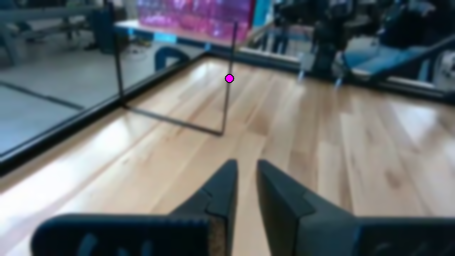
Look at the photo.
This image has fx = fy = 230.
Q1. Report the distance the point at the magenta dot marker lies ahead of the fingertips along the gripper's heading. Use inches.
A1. 9.8

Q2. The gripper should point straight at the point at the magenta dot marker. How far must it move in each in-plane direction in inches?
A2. left by 0.4 and up by 0.4

